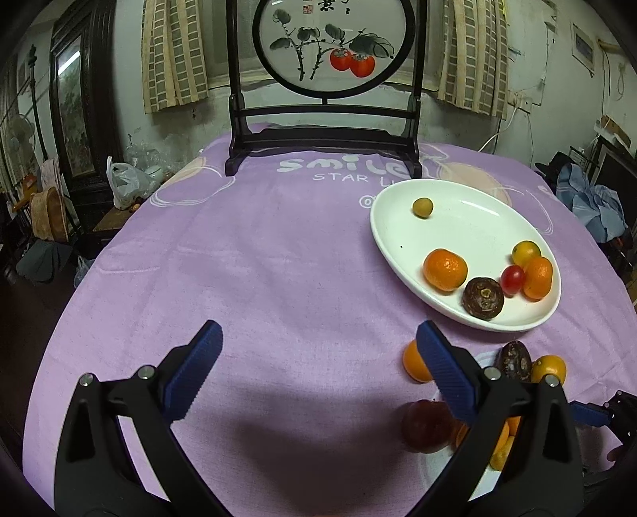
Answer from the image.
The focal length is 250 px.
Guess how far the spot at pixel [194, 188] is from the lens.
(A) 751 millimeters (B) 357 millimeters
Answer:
B
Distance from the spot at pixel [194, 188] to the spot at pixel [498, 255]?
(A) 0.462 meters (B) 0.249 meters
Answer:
A
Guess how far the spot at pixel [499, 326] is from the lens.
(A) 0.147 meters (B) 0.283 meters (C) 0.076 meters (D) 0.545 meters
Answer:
A
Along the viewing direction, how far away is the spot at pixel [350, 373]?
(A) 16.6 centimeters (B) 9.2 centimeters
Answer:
A
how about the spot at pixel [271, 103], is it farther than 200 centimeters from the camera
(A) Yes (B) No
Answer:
B
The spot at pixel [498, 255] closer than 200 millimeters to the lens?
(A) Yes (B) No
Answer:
B
